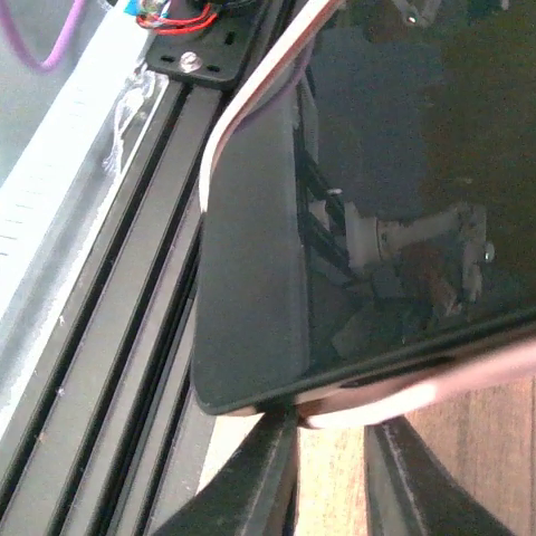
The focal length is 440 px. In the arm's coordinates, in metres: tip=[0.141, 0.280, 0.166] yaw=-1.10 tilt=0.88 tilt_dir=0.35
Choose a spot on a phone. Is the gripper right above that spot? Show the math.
Phone: pixel (451, 218)
Where the gripper would land: (333, 425)
Gap right in the picture ≈ 0.012 m
Gap up in the picture ≈ 0.025 m
Picture right, in the arm's axes = (cos(yaw), sin(yaw)) = (cos(-1.10), sin(-1.10)) = (0.454, -0.891)
Picture up, in the arm's axes = (-sin(yaw), cos(yaw)) = (0.891, 0.454)
Move = gap right × picture right + gap up × picture up = 0.012 × (0.454, -0.891) + 0.025 × (0.891, 0.454) = (0.028, 0.001) m
New position = tip + move = (0.141, 0.280) + (0.028, 0.001) = (0.169, 0.281) m
Distance to move = √(0.028² + 0.001²) = 0.028 m
Lined up (within 0.02 m)? 0.028 ≥ 0.02, so no
